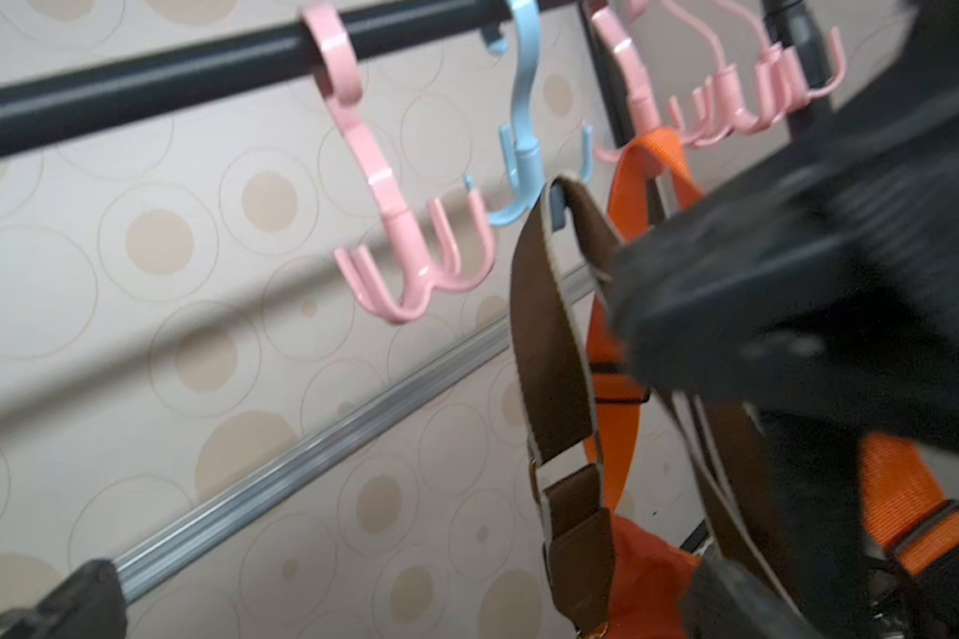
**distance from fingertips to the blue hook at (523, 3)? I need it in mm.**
210 mm

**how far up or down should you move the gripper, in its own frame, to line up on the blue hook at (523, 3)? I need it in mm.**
71 mm up

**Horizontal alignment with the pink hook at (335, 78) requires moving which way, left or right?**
left

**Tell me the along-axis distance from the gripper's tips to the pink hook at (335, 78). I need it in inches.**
5.7 in

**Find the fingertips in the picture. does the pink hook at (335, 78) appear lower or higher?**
higher

